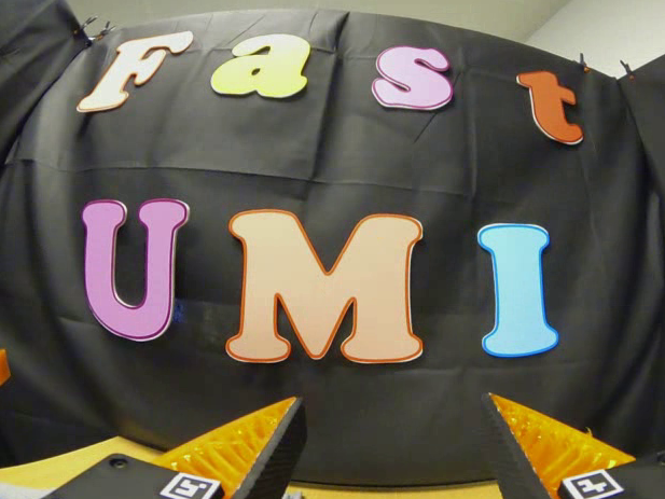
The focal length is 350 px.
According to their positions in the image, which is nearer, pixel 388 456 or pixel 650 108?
pixel 388 456

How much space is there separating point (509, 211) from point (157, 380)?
87.7 cm

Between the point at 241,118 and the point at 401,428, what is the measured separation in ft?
2.659

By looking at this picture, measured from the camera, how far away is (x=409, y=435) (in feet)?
1.879

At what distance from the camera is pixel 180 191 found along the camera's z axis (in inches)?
26.52

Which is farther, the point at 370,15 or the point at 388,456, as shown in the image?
the point at 370,15

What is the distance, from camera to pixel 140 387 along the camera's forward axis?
2.025 feet

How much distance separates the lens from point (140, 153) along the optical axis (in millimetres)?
676

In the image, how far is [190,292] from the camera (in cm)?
64.3

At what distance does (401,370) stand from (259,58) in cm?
87.3

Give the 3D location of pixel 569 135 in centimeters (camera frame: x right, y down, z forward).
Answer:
(64.3, -37.4, 74.9)

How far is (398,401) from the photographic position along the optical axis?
0.592 m

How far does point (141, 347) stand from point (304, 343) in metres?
0.358

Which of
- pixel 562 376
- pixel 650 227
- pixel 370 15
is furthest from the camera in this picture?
pixel 370 15

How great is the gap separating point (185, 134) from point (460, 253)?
0.671m

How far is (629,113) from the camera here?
77.7cm

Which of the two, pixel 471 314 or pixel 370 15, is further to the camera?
pixel 370 15

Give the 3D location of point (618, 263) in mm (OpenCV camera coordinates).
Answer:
(686, 37, 630)

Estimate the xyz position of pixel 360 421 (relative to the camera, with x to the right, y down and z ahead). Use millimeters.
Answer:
(40, 376, 590)

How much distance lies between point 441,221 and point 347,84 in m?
0.448

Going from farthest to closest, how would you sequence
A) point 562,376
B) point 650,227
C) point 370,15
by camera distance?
point 370,15 > point 650,227 > point 562,376

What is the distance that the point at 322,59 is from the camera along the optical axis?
755mm

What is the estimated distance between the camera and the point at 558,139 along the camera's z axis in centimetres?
74.3
